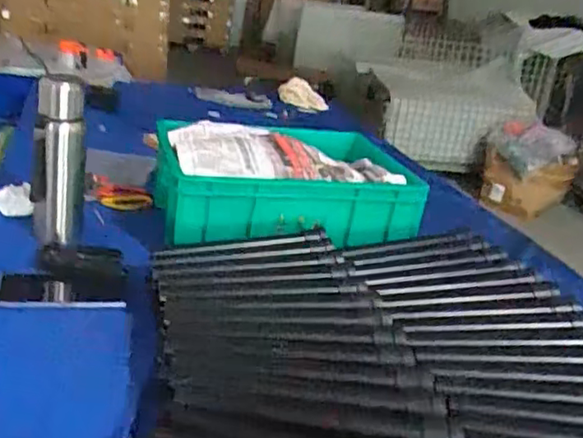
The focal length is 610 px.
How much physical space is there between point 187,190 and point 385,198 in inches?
11.55

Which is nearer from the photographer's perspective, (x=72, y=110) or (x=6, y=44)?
(x=72, y=110)

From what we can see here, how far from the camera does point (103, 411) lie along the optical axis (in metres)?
0.601

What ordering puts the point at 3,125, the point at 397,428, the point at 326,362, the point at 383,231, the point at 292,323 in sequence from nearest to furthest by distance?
the point at 397,428 < the point at 326,362 < the point at 292,323 < the point at 383,231 < the point at 3,125

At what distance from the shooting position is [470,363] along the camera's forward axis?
663mm

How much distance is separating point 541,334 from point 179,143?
0.550m

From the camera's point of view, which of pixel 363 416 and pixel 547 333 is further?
pixel 547 333

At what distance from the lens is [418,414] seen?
0.555 metres

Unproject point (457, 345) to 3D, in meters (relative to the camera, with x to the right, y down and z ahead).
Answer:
(0.179, 0.136, 0.686)

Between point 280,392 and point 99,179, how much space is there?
66.1cm

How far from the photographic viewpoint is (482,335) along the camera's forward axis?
709 millimetres

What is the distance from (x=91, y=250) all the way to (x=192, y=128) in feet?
0.929

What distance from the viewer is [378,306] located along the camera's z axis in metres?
0.712

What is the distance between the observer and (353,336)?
2.138 ft

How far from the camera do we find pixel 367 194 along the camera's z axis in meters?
0.908

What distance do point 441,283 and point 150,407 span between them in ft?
1.311

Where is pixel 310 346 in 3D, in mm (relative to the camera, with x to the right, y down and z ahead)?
(18, 128, 633)

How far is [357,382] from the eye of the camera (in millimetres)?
591

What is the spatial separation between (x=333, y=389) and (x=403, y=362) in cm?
8.5

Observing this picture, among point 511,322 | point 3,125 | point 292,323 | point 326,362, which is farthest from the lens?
point 3,125

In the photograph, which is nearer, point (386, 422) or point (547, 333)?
point (386, 422)

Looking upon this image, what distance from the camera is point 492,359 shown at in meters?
0.672

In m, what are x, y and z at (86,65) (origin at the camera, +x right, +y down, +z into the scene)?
(-0.666, -0.498, 1.934)
